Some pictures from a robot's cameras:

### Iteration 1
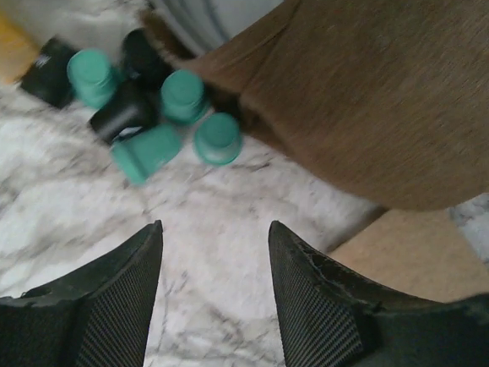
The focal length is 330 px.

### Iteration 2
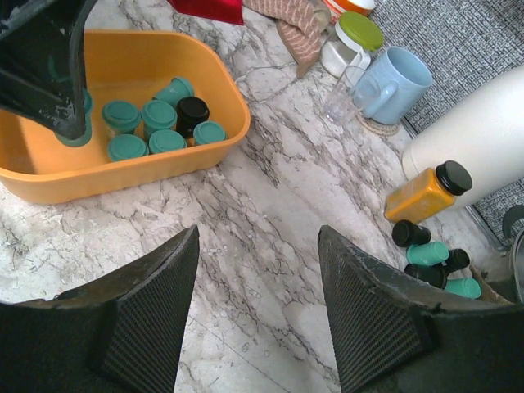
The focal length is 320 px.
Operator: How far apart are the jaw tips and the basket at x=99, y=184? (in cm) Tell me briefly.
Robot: The basket at x=99, y=184 is 19.4 cm away.
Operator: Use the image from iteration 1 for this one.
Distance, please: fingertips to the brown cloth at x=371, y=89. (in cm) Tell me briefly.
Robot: It's 10.2 cm.
